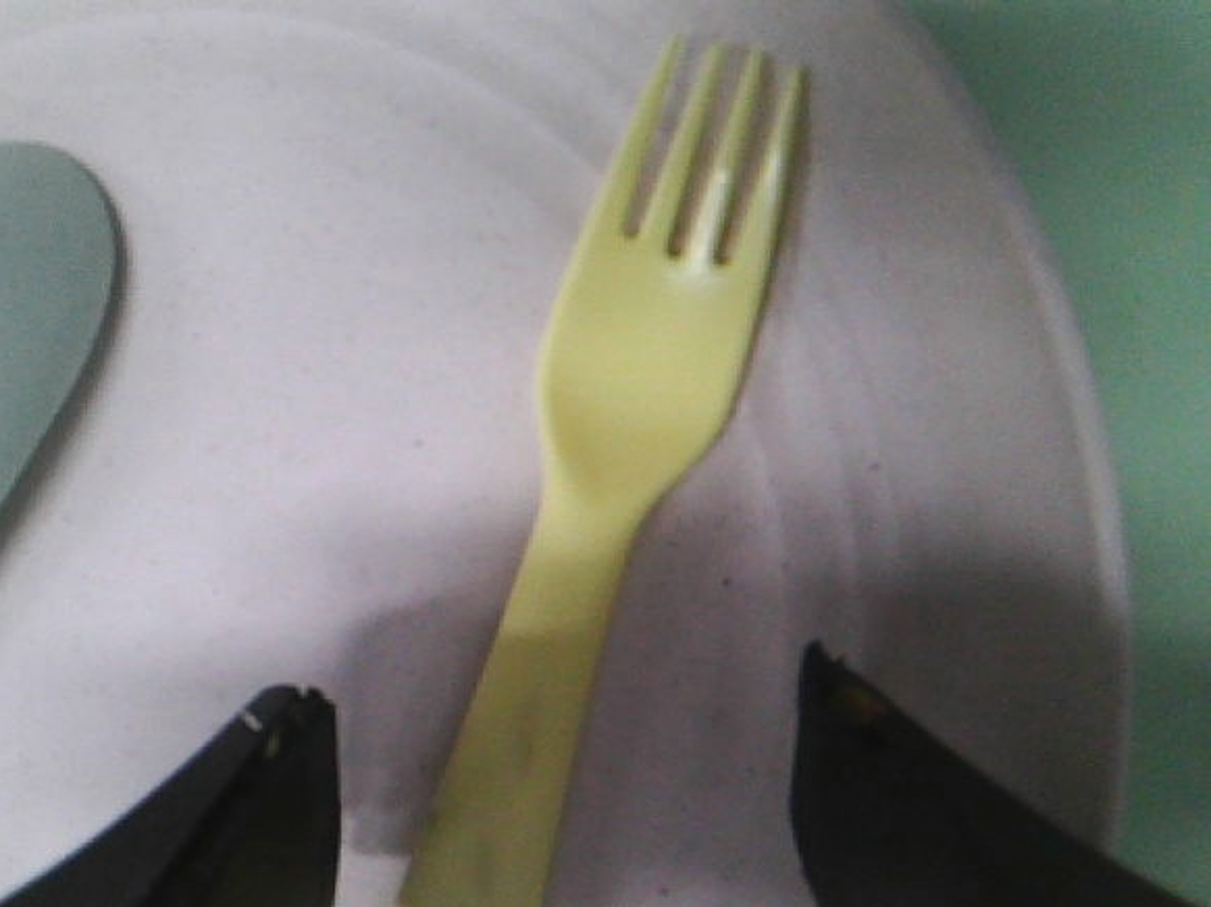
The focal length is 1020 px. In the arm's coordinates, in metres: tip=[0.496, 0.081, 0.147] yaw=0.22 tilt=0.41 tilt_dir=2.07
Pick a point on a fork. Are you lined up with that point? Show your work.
Fork: at (654, 323)
Spot straight below the gripper: (578, 727)
Offset right in the picture ≈ 0.011 m
Offset up in the picture ≈ 0.052 m
Picture right, in the arm's axes = (cos(yaw), sin(yaw)) = (cos(0.22), sin(0.22)) = (0.976, 0.218)
Picture up, in the arm's axes = (-sin(yaw), cos(yaw)) = (-0.218, 0.976)
Move = offset right · picture right + offset up · picture up = 0.011 · (0.976, 0.218) + 0.052 · (-0.218, 0.976) = (-0.001, 0.053) m
Target = tip + move = (0.496, 0.081) + (-0.001, 0.053) = (0.495, 0.134) m
Length of the move = √((-0.001)² + 0.053²) = 0.053 m
Lined up (within 0.02 m)? 0.053 ≥ 0.02, so no
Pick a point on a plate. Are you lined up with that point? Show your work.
Plate: at (284, 494)
Spot straight below the gripper: (578, 727)
Offset right in the picture ≈ -0.040 m
Offset up in the picture ≈ 0.032 m
Picture right, in the arm's axes = (cos(yaw), sin(yaw)) = (cos(0.22), sin(0.22)) = (0.976, 0.218)
Picture up, in the arm's axes = (-sin(yaw), cos(yaw)) = (-0.218, 0.976)
Move = offset right · picture right + offset up · picture up = -0.040 · (0.976, 0.218) + 0.032 · (-0.218, 0.976) = (-0.046, 0.023) m
Target = tip + move = (0.496, 0.081) + (-0.046, 0.023) = (0.450, 0.104) m
Length of the move = √((-0.046)² + 0.023²) = 0.051 m
Lined up (within 0.02 m)? 0.051 ≥ 0.02, so no
